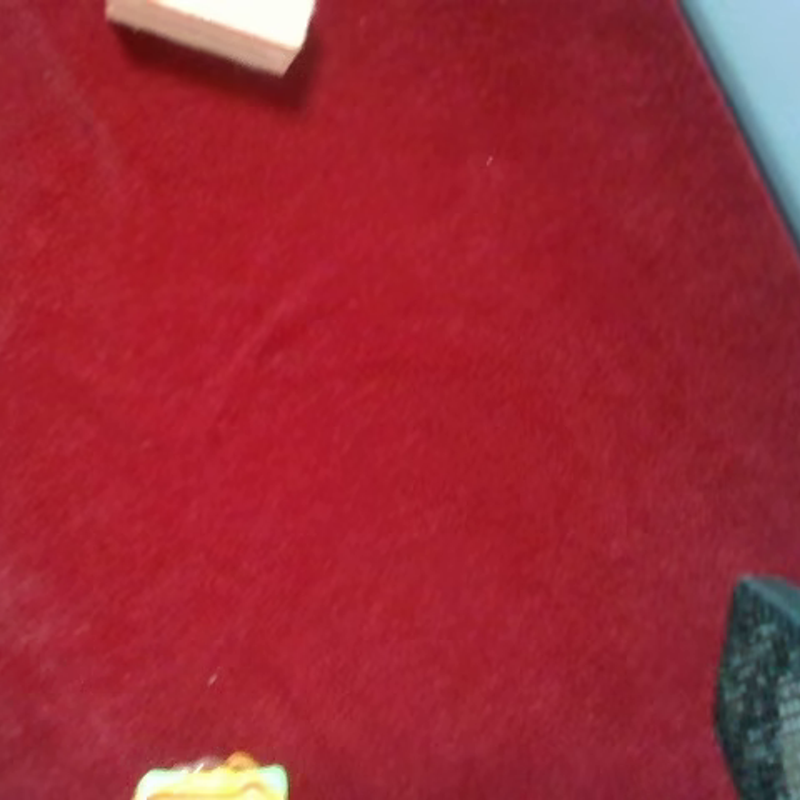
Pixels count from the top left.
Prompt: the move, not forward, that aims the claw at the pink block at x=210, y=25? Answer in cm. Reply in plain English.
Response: Shift 3.5 cm to the left and 6.3 cm up.

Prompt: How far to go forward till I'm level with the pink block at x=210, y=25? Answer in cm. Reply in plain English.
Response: 26.5 cm more.

